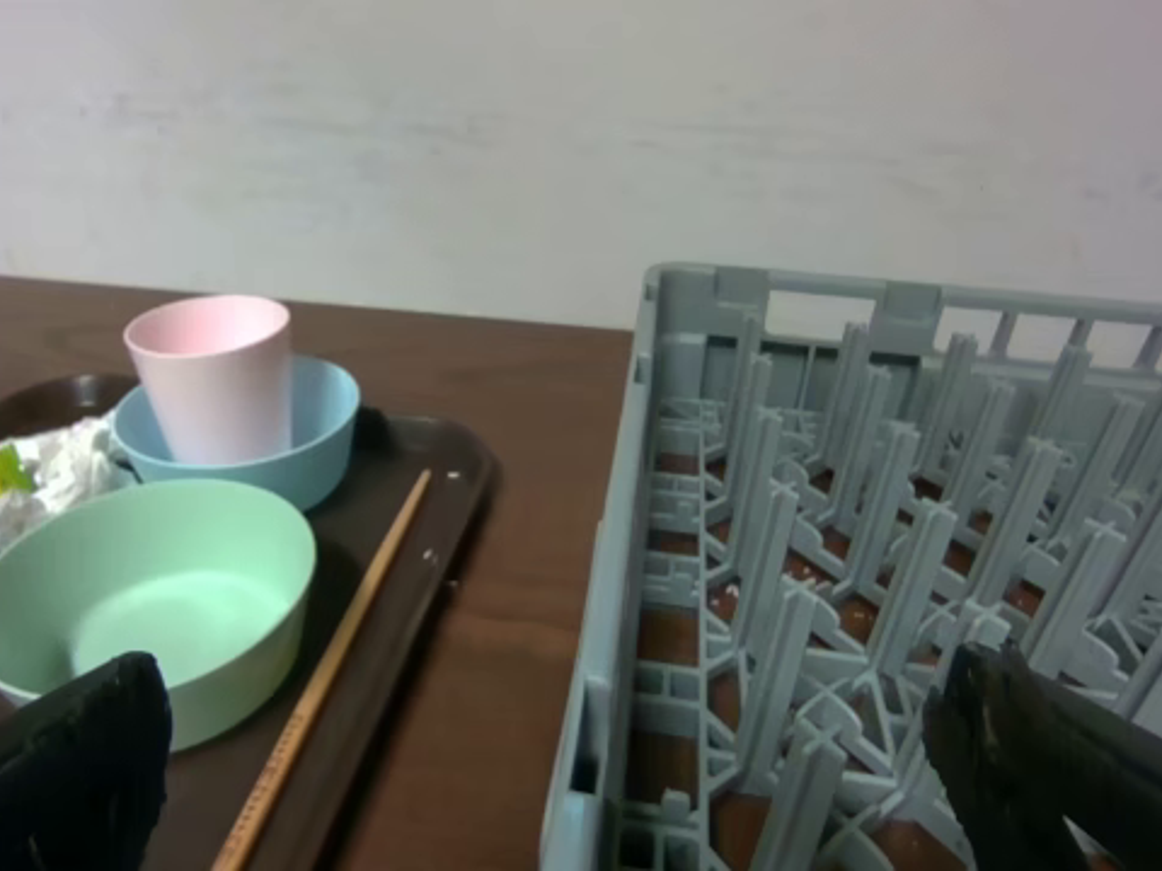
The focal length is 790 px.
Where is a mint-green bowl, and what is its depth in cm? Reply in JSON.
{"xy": [165, 572], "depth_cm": 33.7}
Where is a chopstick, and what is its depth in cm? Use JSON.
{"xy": [257, 799], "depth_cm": 25.5}
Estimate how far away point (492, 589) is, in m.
0.355
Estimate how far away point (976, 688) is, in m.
0.088
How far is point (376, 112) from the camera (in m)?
0.565
